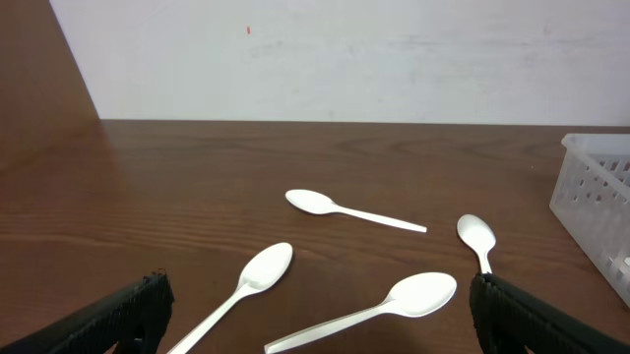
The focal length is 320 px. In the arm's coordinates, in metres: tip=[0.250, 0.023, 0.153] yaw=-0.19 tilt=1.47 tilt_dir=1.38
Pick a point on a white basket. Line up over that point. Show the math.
White basket: at (589, 206)
Going straight down, the gripper lands: below the image
Gap right in the image ~ 0.260 m
Gap up in the image ~ 0.180 m
Image right, in the arm's axes = (cos(yaw), sin(yaw)) = (cos(-0.19), sin(-0.19)) = (0.982, -0.189)
Image up, in the arm's axes = (-sin(yaw), cos(yaw)) = (0.189, 0.982)
Move = gap right * image right + gap up * image up = 0.260 * (0.982, -0.189) + 0.180 * (0.189, 0.982) = (0.289, 0.128) m
Goal = tip + move = (0.250, 0.023) + (0.289, 0.128) = (0.539, 0.151) m
Length of the move = sqrt(0.289**2 + 0.128**2) = 0.316 m
Lined up before the move (within 0.02 m)? 0.316 >= 0.02, so no
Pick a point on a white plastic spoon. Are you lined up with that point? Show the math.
White plastic spoon: at (423, 291)
Going straight down, the gripper lands: below the image
Gap right in the image ~ 0.090 m
Gap up in the image ~ 0.118 m
Image right, in the arm's axes = (cos(yaw), sin(yaw)) = (cos(-0.19), sin(-0.19)) = (0.982, -0.189)
Image up, in the arm's axes = (-sin(yaw), cos(yaw)) = (0.189, 0.982)
Move = gap right * image right + gap up * image up = 0.090 * (0.982, -0.189) + 0.118 * (0.189, 0.982) = (0.111, 0.099) m
Goal = tip + move = (0.250, 0.023) + (0.111, 0.099) = (0.361, 0.122) m
Length of the move = sqrt(0.111**2 + 0.099**2) = 0.149 m
Lined up (within 0.02 m)? 0.149 >= 0.02, so no
